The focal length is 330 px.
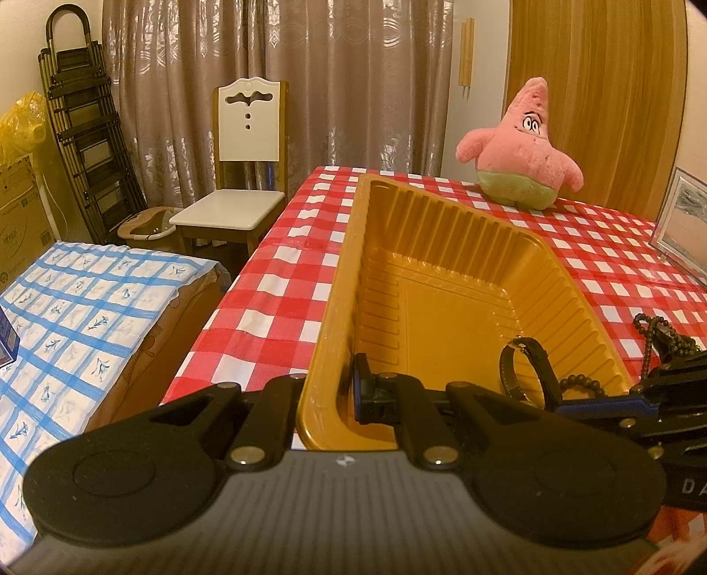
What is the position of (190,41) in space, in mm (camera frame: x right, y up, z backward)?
(-761, 1178, -1179)

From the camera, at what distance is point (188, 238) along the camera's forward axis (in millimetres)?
1276

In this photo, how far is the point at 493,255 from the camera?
319 mm

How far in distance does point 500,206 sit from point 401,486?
56.2 cm

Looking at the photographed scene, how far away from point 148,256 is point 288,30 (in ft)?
3.670

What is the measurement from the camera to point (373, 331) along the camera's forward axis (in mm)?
231

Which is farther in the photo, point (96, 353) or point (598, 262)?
point (96, 353)

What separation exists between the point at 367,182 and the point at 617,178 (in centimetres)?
66.4

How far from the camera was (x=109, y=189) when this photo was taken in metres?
1.548

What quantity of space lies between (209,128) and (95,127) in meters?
0.792

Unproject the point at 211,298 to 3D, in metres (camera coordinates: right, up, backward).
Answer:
(-0.371, -0.053, -0.868)

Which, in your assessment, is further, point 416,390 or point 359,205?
point 359,205

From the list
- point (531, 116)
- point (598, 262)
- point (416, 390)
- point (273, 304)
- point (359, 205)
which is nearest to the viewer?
point (416, 390)

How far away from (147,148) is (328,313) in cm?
196.8

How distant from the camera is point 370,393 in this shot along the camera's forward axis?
3.95 inches

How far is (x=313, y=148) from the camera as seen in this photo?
4.751ft

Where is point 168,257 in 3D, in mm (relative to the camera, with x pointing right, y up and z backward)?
(-507, 64, -852)

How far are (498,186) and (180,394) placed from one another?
1.769ft

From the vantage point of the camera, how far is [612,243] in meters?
0.437

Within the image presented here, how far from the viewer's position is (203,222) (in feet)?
3.940

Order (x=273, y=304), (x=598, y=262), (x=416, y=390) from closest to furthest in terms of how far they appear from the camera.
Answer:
(x=416, y=390)
(x=273, y=304)
(x=598, y=262)

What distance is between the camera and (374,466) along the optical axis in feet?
0.182

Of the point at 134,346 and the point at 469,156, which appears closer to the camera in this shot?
the point at 469,156
